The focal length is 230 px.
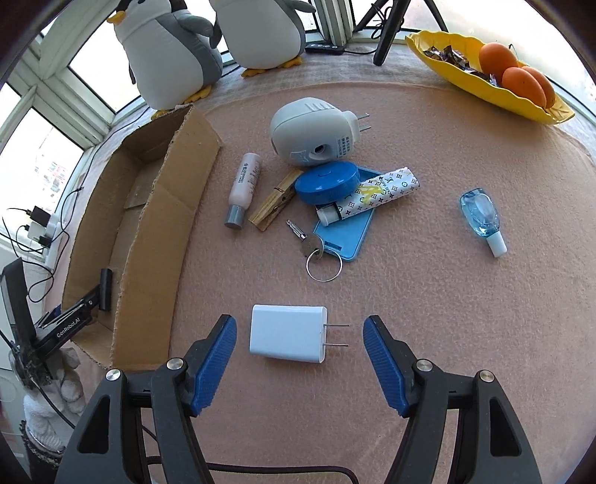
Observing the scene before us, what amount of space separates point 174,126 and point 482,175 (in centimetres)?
33.2

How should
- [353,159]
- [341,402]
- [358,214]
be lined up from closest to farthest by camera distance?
[341,402] → [358,214] → [353,159]

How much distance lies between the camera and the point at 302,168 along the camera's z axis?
187mm

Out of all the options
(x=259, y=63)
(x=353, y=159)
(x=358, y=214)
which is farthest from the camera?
(x=259, y=63)

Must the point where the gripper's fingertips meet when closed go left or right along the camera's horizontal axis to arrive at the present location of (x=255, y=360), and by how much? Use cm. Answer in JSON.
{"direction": "left", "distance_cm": 3.4}

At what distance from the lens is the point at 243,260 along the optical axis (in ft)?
0.60

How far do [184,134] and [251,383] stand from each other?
8.62 inches

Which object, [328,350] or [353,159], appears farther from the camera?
[353,159]

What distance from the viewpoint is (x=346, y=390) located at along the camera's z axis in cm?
13.6

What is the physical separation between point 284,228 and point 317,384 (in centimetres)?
12.1

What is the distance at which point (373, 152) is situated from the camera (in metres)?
0.18

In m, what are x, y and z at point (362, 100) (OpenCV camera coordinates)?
(0.072, -0.181, 0.210)

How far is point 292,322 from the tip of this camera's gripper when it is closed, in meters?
0.01

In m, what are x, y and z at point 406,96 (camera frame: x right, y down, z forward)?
(0.127, -0.192, 0.199)

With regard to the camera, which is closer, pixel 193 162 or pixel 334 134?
pixel 334 134

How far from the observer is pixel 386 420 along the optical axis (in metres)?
0.12

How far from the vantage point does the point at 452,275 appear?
140 millimetres

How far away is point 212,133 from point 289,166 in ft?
0.33

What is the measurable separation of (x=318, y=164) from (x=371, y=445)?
0.730 ft

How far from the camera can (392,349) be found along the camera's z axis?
0.270 ft

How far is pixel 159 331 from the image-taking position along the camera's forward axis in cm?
16.4

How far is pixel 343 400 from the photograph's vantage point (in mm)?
135

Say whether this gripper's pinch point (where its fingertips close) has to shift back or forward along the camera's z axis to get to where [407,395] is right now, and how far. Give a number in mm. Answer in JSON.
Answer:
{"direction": "back", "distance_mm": 68}

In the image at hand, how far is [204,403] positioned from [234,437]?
0.12m

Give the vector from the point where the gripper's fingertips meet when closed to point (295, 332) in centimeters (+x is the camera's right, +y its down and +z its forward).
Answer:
(-0.3, 0.8, 0.7)

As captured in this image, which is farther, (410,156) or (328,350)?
(410,156)

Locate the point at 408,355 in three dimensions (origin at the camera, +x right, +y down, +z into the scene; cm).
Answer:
(4.3, 3.8, 7.8)
